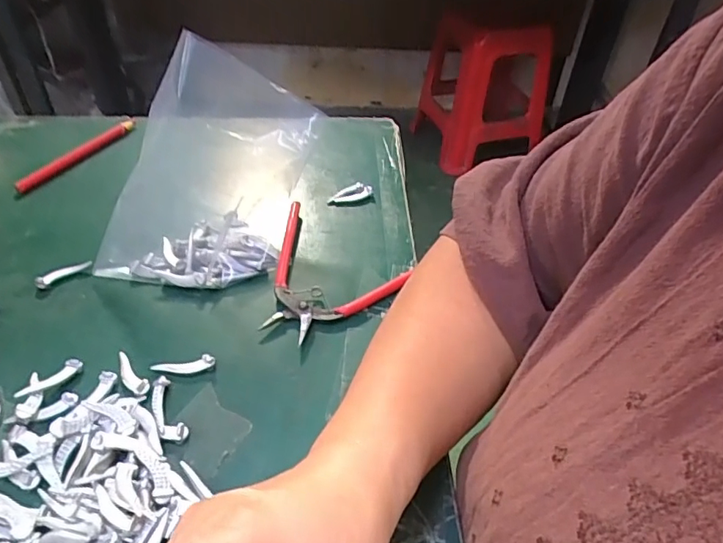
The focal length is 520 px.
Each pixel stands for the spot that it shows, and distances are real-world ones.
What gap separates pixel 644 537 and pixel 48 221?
46.2 centimetres

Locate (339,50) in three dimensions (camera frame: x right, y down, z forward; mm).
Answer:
(-76, -772, 1822)

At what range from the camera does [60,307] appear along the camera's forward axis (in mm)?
371

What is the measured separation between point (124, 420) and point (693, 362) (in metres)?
0.28

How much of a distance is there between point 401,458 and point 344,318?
0.15 meters

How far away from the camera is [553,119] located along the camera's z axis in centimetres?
238.8

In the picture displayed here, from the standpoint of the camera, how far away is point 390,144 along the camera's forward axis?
54.5cm

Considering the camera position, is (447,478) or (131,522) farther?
(447,478)

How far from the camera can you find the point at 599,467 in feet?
0.56

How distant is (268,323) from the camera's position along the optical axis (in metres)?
0.36

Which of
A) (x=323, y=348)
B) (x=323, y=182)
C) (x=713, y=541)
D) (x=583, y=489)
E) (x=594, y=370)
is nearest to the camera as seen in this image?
(x=713, y=541)

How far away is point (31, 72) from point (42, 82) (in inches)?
2.24

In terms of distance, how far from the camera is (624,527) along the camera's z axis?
15.9 cm

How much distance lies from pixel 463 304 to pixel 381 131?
31.8cm

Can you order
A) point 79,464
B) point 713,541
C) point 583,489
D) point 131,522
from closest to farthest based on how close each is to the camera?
1. point 713,541
2. point 583,489
3. point 131,522
4. point 79,464

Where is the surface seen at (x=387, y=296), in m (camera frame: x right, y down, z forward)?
(0.019, 0.019, 0.382)

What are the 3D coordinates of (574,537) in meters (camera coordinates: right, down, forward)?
(0.069, 0.086, 0.169)

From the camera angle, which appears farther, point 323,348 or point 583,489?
point 323,348

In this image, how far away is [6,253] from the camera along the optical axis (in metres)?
0.41

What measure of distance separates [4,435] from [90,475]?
6.8cm

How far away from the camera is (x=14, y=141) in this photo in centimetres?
53.2

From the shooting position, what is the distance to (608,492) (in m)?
0.17
